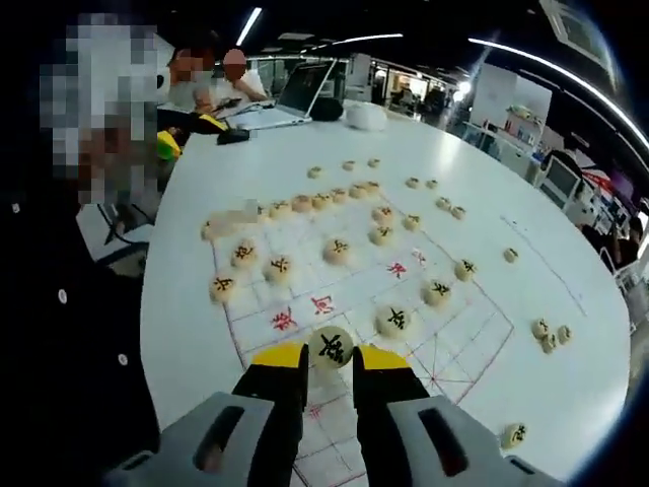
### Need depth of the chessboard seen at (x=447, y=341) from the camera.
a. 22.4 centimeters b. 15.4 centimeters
b.

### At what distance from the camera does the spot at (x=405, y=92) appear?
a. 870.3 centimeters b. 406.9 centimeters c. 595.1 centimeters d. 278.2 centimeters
b.

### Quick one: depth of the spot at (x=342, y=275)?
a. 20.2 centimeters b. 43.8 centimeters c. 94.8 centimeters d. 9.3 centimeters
a.

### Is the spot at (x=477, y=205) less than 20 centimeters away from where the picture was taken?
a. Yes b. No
b.

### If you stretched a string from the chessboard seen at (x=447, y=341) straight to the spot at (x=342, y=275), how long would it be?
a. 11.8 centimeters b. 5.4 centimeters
a.

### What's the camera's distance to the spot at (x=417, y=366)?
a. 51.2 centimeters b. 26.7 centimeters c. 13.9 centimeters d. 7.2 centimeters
c.

